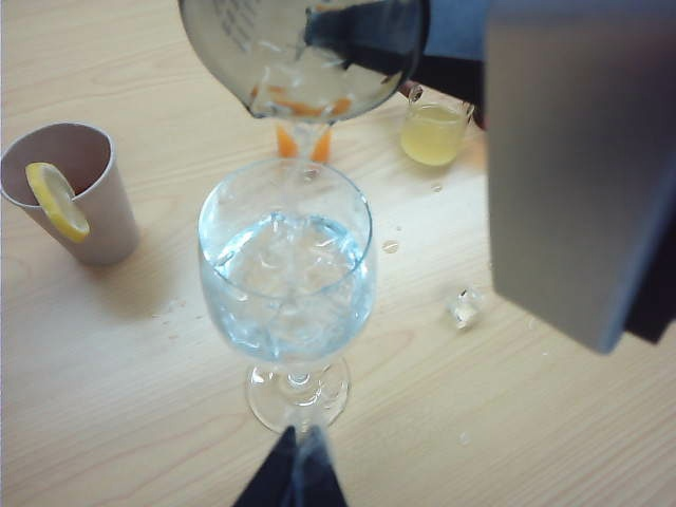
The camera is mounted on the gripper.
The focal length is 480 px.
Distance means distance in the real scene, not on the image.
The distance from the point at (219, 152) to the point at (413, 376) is 27.6 cm.
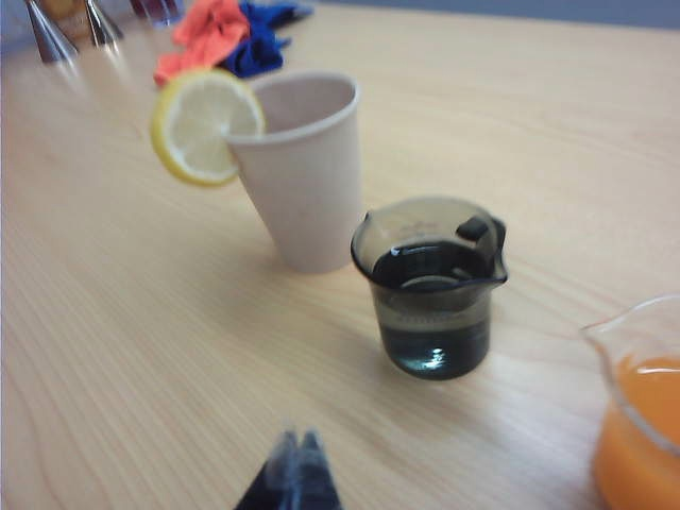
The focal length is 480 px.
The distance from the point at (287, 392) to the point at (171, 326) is 8.7 cm.
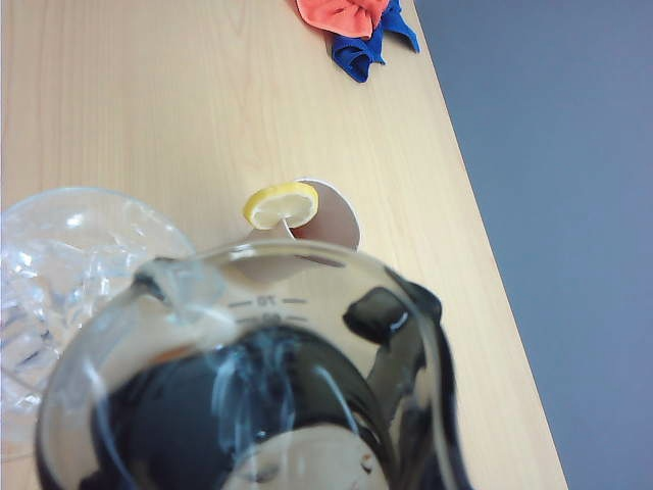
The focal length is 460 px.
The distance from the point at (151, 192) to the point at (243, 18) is 27.0 cm.
